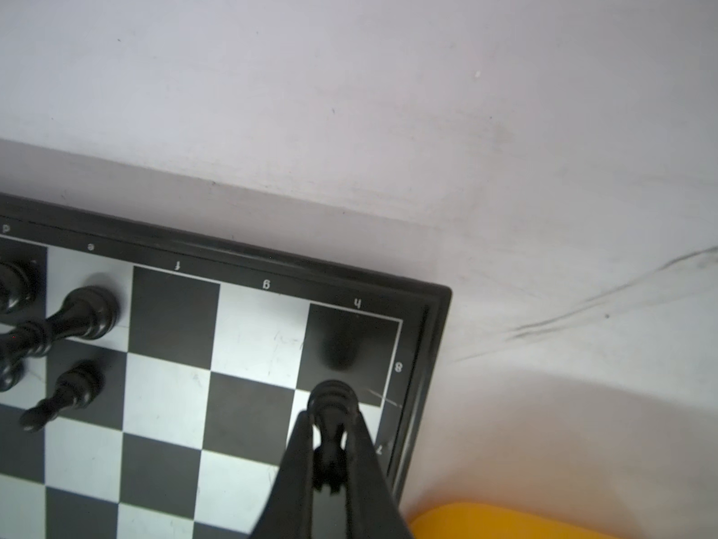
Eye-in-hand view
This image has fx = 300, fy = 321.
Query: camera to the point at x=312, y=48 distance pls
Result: Approximately 11.6 cm.
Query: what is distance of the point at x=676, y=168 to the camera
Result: Approximately 13.3 cm.
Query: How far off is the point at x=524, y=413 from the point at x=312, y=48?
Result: Approximately 17.7 cm.
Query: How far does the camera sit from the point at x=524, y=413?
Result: Approximately 15.3 cm.
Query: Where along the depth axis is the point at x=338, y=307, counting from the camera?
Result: Approximately 11.8 cm.
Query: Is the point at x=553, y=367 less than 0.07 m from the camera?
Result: No.
